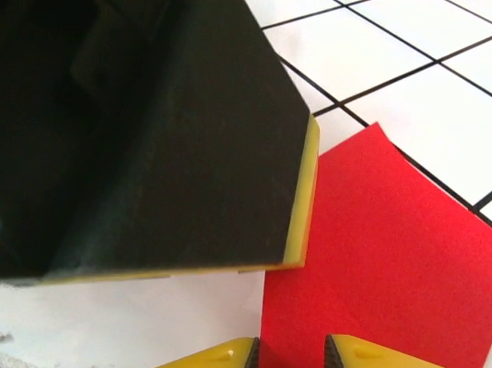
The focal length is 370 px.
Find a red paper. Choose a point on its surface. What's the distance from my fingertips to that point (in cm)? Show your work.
Where the fingertips would meet: at (294, 356), depth ≈ 9.3 cm
Red paper: at (408, 273), depth ≈ 14.9 cm
Forward = object depth − fingertip depth = 14.9 − 9.3 = 5.6 cm
Right of the fingertips ≈ 4.8 cm
Down from the fingertips ≈ -1.3 cm
Distance = √(forward² + right² + down²) = √(5.6² + 4.8² + (-1.3)²) = 7.5 cm
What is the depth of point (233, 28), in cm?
6.2
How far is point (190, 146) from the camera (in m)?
0.053
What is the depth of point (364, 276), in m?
0.146
